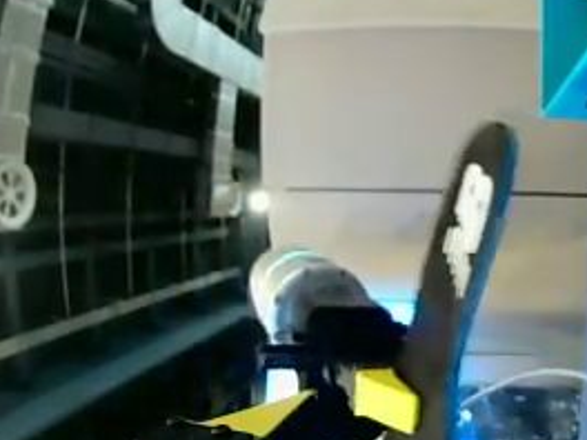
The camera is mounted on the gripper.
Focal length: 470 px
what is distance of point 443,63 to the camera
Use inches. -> It's roughly 66.4 inches from the lens.
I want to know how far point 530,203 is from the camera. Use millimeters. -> About 1697 millimeters from the camera.
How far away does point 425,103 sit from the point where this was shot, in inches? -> 69.2 inches or so.
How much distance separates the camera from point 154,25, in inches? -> Somewhere near 203.2 inches.
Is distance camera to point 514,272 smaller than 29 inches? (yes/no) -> no
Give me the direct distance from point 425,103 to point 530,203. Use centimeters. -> 59.0 centimeters
